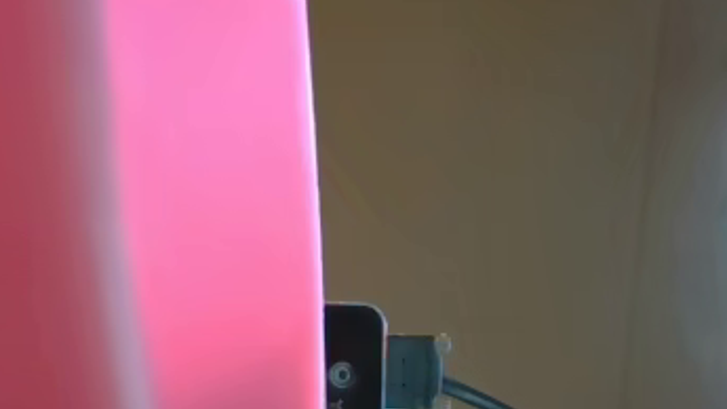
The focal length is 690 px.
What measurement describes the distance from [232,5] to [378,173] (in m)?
0.73

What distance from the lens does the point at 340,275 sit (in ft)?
2.67

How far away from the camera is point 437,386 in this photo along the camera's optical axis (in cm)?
20.4

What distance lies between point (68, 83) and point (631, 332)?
0.85 m

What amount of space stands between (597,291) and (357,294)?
0.28m

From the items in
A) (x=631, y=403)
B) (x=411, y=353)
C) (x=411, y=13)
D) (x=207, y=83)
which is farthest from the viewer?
(x=631, y=403)

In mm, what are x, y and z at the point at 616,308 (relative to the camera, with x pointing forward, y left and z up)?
(821, -296, -123)

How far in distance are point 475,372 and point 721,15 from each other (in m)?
0.49

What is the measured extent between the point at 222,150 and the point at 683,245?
0.83 metres

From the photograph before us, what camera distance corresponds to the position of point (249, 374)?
0.221 feet

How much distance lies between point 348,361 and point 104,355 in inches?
5.68

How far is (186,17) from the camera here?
0.07m

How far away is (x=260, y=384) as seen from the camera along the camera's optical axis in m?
0.07

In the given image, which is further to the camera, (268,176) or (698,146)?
(698,146)

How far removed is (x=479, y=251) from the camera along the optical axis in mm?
812

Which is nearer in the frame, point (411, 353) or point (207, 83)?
point (207, 83)

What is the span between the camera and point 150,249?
0.213 ft

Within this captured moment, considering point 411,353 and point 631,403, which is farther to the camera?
point 631,403

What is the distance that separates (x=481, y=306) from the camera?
32.30 inches

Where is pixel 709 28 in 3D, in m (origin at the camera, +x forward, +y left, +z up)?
(0.778, -0.384, 0.196)

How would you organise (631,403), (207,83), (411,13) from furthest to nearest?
1. (631,403)
2. (411,13)
3. (207,83)

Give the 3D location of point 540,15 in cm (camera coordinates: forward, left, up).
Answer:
(77.9, -19.8, 21.2)

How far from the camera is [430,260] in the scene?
2.667 ft
